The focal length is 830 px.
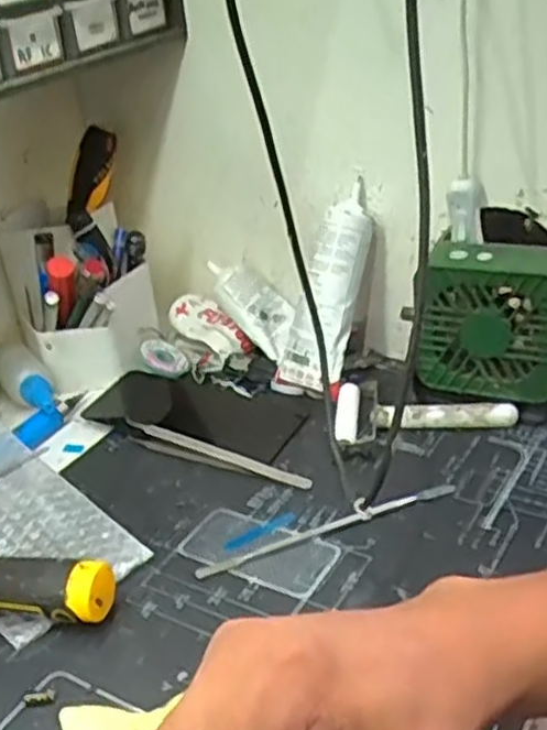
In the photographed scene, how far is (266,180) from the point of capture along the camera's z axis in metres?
0.640

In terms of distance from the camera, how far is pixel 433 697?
256 mm

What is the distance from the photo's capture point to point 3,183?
0.691 m

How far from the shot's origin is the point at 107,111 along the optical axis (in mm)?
693

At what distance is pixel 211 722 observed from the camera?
226mm

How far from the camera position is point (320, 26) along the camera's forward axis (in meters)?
0.535

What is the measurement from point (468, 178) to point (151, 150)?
0.916 feet

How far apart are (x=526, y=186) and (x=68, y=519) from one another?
0.356 m

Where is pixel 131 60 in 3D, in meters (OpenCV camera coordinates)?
(-0.109, -0.232, 0.655)

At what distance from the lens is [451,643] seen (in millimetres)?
278

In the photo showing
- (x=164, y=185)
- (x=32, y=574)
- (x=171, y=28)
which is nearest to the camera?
(x=32, y=574)

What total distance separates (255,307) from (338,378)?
0.314ft

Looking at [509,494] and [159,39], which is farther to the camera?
[159,39]

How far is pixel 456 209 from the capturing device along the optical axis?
0.560 meters

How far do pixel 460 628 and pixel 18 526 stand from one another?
308mm

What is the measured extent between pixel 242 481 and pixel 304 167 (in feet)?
0.795

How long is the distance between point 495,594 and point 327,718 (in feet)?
0.320

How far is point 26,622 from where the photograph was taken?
43.8 cm

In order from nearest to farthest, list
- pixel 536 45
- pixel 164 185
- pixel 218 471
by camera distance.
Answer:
pixel 536 45 < pixel 218 471 < pixel 164 185

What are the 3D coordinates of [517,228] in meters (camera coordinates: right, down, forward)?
(0.162, -0.090, 0.564)

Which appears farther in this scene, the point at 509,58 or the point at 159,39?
the point at 159,39

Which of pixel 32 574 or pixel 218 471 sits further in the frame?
pixel 218 471

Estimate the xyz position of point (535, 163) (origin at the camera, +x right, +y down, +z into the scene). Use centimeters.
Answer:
(16.3, -12.5, 53.4)
